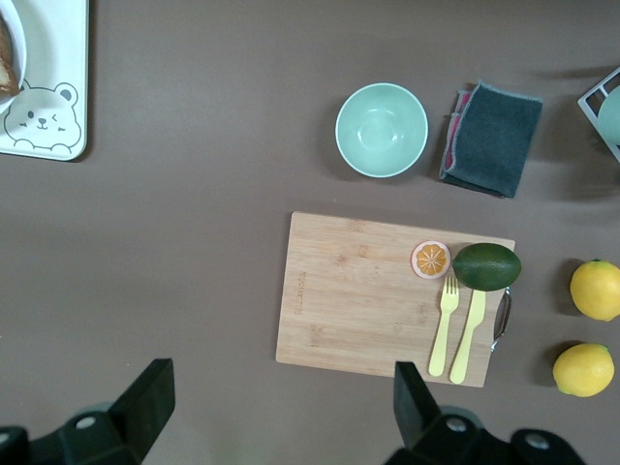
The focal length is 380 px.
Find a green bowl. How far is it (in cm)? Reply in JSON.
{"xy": [382, 125], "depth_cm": 52.3}
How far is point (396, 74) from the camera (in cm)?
52.6
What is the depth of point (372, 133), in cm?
52.7
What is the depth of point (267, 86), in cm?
53.5
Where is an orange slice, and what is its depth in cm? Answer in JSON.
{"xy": [431, 256], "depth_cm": 54.6}
